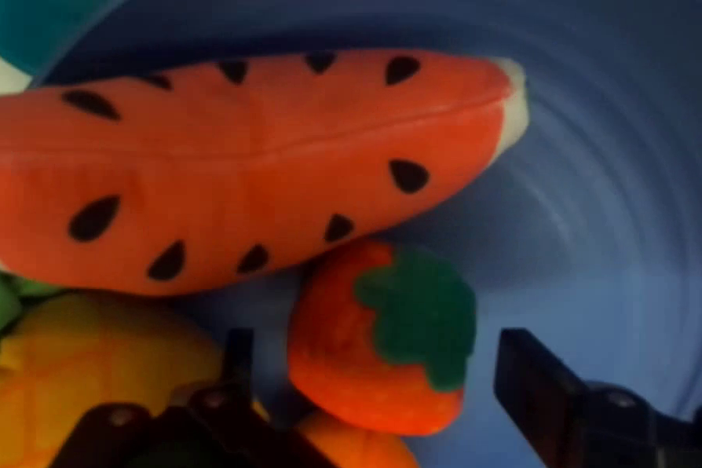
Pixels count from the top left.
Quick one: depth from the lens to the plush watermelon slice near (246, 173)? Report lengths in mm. Roughly 126 mm.
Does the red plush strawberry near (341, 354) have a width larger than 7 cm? no
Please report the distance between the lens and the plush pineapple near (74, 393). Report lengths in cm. Its depth is about 14.3 cm.
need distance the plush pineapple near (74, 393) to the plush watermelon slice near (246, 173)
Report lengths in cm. Roughly 6.9 cm.
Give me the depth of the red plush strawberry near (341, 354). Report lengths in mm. Estimated at 162 mm.
